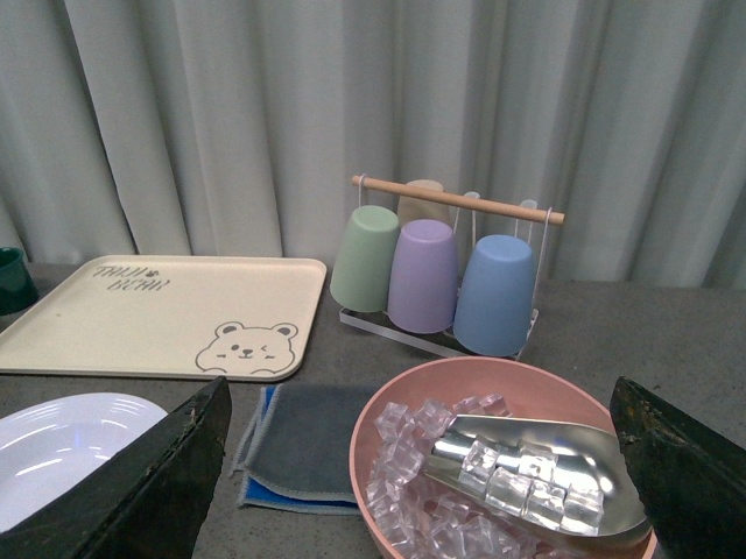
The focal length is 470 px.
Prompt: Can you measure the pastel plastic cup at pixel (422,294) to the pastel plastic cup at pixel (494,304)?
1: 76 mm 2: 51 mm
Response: 1: 76 mm

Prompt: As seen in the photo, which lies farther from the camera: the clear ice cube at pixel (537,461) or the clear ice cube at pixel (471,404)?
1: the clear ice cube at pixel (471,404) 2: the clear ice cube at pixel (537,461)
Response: 1: the clear ice cube at pixel (471,404)

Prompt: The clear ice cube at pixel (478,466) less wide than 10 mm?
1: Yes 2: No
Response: 2: No

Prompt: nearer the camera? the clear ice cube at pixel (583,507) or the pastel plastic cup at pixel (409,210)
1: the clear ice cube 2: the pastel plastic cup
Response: 1: the clear ice cube

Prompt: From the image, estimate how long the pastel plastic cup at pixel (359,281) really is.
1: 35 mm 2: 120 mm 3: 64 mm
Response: 2: 120 mm

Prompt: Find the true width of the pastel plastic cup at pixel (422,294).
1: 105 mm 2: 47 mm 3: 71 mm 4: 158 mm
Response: 3: 71 mm

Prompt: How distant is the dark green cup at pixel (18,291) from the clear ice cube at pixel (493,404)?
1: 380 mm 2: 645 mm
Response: 2: 645 mm

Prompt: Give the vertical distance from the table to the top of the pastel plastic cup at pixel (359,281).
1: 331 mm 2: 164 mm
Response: 2: 164 mm

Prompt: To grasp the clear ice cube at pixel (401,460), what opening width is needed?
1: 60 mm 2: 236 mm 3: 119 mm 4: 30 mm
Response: 4: 30 mm

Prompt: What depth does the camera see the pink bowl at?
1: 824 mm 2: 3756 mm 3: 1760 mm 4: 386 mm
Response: 4: 386 mm

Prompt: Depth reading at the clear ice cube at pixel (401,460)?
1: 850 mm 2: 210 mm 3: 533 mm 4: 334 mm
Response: 4: 334 mm

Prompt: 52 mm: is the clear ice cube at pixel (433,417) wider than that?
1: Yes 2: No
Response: 2: No

